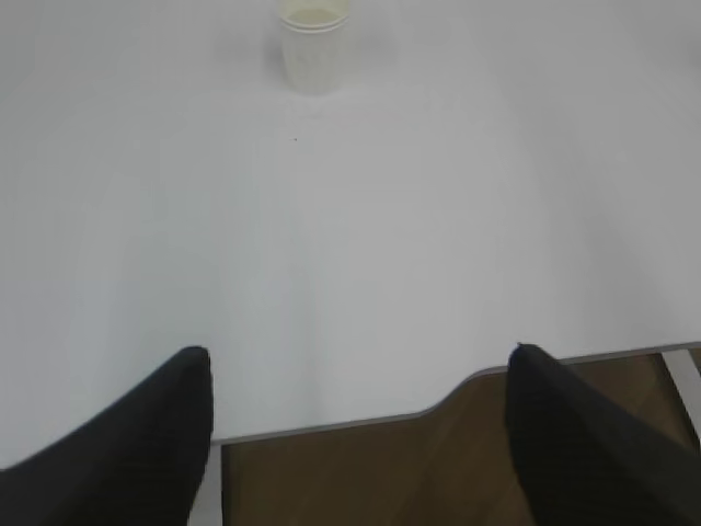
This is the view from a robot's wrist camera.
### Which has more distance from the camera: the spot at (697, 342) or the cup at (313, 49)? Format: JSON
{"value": "cup at (313, 49)"}

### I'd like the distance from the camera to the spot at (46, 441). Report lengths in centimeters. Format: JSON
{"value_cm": 35.9}

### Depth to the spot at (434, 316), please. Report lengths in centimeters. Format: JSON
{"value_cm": 41.4}

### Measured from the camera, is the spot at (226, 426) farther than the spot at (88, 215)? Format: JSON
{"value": false}

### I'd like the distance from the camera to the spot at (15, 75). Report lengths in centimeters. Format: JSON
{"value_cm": 53.0}

